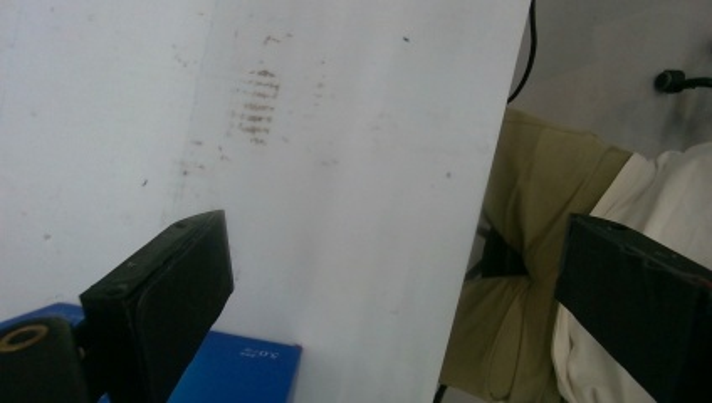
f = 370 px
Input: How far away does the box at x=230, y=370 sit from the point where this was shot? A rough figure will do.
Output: The camera is 30 cm from the box at x=230, y=370.
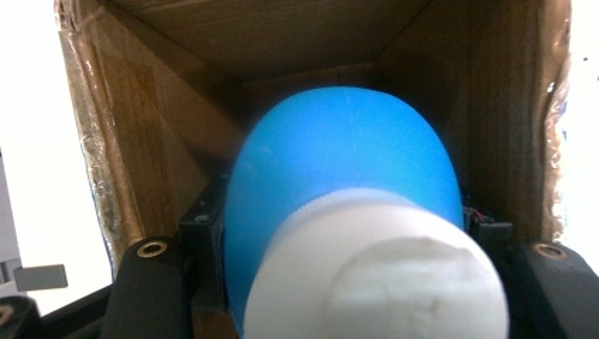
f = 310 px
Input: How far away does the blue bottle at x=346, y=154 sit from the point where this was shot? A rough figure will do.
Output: The camera is 7 cm from the blue bottle at x=346, y=154.
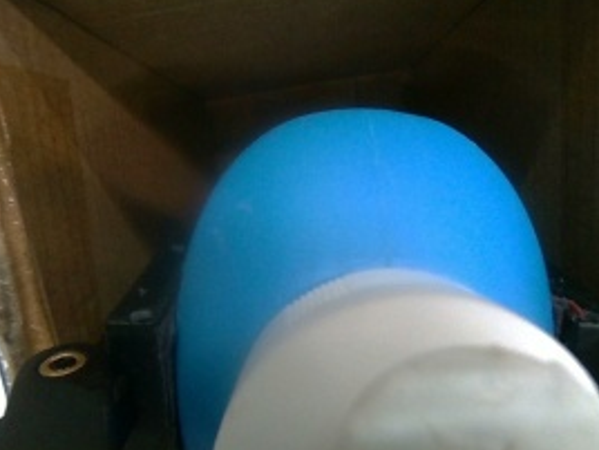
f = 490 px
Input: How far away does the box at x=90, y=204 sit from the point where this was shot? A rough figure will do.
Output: The camera is 10 cm from the box at x=90, y=204.
